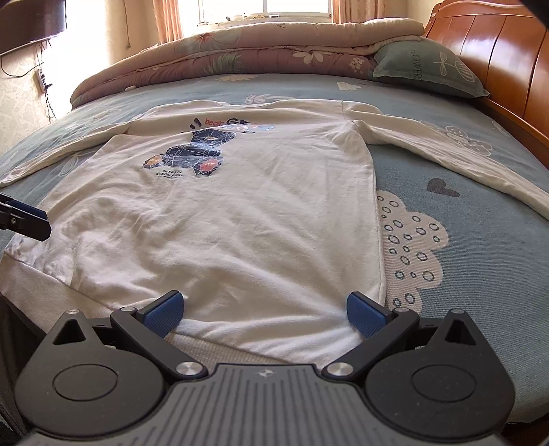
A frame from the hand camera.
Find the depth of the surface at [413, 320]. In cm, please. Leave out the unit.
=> 7.7
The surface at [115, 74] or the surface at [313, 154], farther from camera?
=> surface at [115, 74]
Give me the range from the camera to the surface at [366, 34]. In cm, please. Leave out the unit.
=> 68.9
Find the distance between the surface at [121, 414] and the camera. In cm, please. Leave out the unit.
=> 3.8
